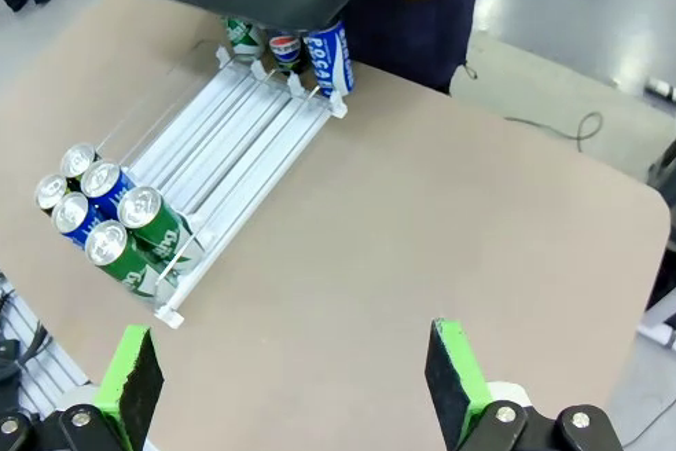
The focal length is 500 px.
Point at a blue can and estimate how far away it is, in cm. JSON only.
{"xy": [329, 52], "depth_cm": 64.6}
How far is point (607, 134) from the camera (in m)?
1.583
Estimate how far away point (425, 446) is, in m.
0.452
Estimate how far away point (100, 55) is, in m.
0.912
